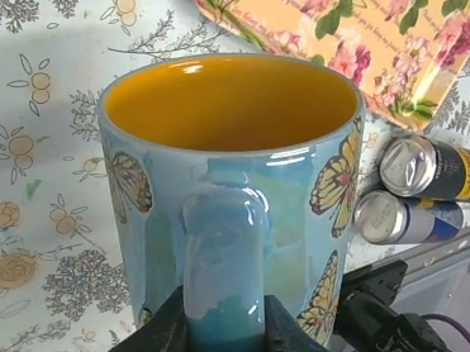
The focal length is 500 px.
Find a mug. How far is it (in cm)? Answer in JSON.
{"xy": [227, 234], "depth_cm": 12.0}
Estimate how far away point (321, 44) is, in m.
0.351
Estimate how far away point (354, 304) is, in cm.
55.6
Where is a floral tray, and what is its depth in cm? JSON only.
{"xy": [393, 8], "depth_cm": 37.2}
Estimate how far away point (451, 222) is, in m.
0.524
